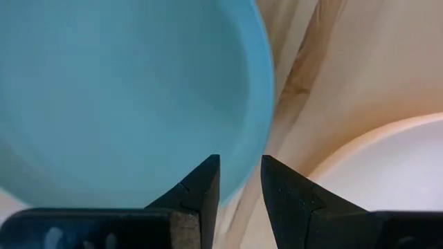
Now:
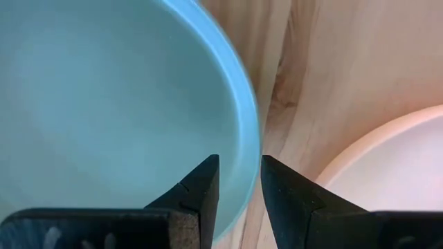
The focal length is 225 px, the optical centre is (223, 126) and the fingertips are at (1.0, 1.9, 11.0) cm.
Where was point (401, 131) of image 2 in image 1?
[400, 132]
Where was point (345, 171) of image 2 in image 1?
[339, 166]
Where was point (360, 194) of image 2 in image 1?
[352, 190]
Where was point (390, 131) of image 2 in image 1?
[390, 130]
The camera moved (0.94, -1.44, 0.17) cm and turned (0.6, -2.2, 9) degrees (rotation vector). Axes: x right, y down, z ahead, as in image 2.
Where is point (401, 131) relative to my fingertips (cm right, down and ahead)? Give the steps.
Match in image 1: (400, 132)
Lens distortion: small
Without the rotation = (400, 132) rotated by (-0.6, 2.2, -9) degrees = (413, 105)
Shift in y = 105 − 131 = -26 px
Pixels from centre = 105 − 126 = -21 px
Depth = (focal length × move down − pixels from centre × move ahead) ÷ shift = (225 × (-1.44) − (-21) × 0.17) ÷ (-26) = (-324 − (-3.57)) ÷ (-26) = -320.43 ÷ (-26) = 12.3 cm
Right of the camera ≈ 9.9 cm
Down from the camera ≈ 0.3 cm
From the fingertips = (right, down, depth) − fingertips = (9.9, 0.3, 12.3) − (1.0, 1.9, 11.0) = (8.9, -1.6, 1.3) cm
Between the fingers? no
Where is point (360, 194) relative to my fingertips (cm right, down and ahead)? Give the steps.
Match in image 1: (352, 190)
Lens distortion: small
Without the rotation = (352, 190) rotated by (-0.6, 2.2, -9) degrees = (373, 172)
Shift in y = 172 − 194 = -22 px
Pixels from centre = 172 − 126 = 46 px
Depth = (focal length × move down − pixels from centre × move ahead) ÷ shift = (225 × (-1.44) − 46 × 0.17) ÷ (-22) = (-324 − 7.82) ÷ (-22) = -331.82 ÷ (-22) = 15.1 cm
Right of the camera = (x − centre x) × depth ÷ focal length = (360 − 223) × 15.1 ÷ 225 = 9.2 cm
Down from the camera = (y − centre y) × depth ÷ focal length = (194 − 126) × 15.1 ÷ 225 = 4.6 cm
From the fingertips = (right, down, depth) − fingertips = (9.2, 4.6, 15.1) − (1.0, 1.9, 11.0) = (8.2, 2.7, 4.1) cm
Between the fingers? no
